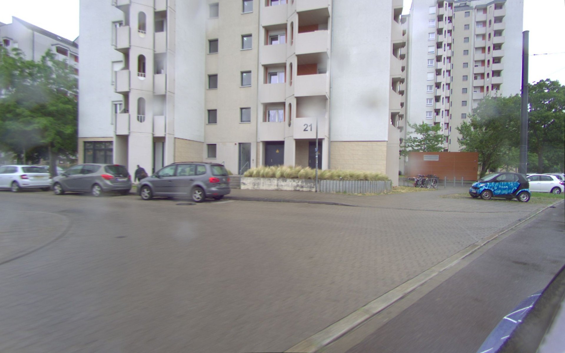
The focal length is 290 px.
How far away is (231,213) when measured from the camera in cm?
892

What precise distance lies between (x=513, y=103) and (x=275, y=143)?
22395mm

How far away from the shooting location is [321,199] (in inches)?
494

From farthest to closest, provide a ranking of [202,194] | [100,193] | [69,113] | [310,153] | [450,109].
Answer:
[450,109] > [69,113] > [310,153] > [100,193] > [202,194]

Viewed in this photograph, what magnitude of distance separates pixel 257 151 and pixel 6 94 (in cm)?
1755

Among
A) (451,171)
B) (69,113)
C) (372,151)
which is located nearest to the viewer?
(372,151)

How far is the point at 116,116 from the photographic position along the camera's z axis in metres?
18.7

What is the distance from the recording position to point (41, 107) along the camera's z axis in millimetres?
21411

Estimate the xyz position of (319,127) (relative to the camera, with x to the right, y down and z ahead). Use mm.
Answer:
(2548, -2779, 18387)

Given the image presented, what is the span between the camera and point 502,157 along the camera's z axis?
3689 centimetres

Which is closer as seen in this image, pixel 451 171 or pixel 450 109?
pixel 451 171

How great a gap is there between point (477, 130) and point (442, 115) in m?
26.6

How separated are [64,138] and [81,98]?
10.5ft

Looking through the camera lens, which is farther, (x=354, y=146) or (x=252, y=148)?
(x=252, y=148)

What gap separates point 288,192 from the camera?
15460 mm

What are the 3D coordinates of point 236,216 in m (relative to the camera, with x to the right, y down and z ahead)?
(-1.23, 1.21, 8.48)

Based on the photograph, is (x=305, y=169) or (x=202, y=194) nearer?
(x=202, y=194)

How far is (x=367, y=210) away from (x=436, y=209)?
317 cm

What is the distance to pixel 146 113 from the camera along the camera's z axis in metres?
19.0

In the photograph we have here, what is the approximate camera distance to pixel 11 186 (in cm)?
1574

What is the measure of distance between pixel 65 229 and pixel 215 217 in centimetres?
344

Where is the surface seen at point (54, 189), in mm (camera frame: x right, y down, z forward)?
(-11349, 819, 14789)

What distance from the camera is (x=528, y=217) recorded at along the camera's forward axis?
9985 millimetres
